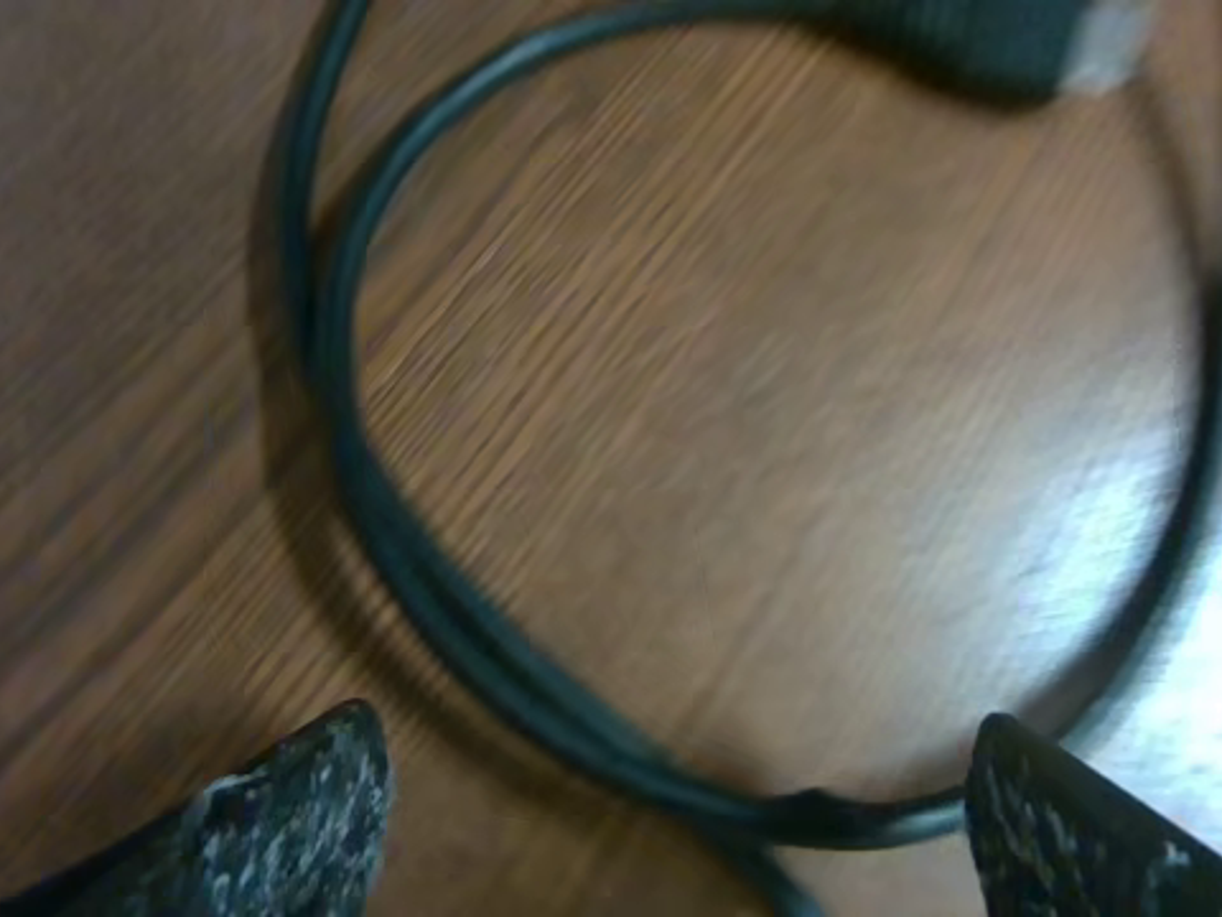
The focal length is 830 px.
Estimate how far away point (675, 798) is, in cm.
11.7
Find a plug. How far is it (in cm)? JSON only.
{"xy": [1011, 52], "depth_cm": 15.6}
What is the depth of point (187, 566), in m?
0.121
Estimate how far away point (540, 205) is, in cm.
14.5
